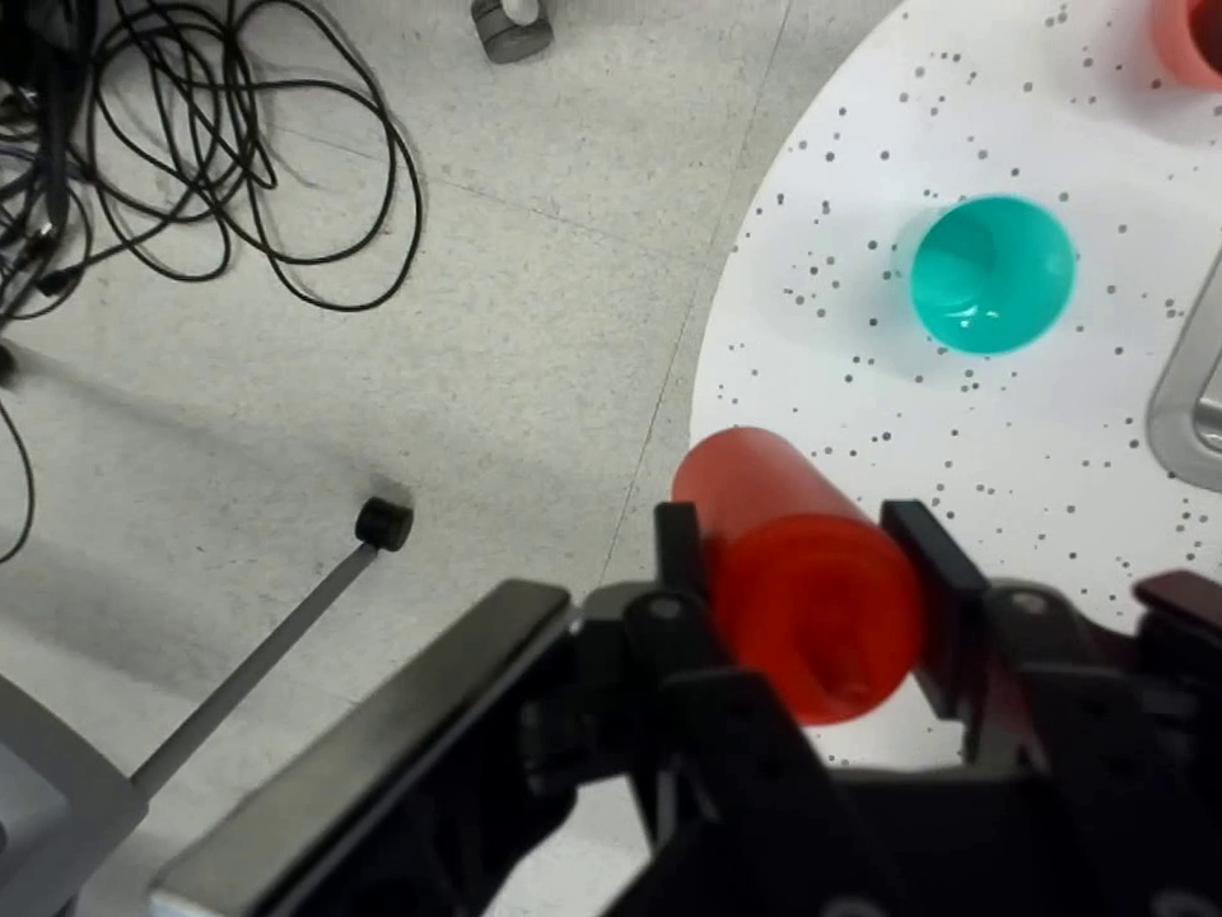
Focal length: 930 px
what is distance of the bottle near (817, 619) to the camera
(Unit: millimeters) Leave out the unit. 144
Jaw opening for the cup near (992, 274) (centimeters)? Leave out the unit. 4.8
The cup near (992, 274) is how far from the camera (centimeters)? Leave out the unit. 29.3
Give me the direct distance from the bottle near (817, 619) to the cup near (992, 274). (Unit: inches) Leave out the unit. 7.4
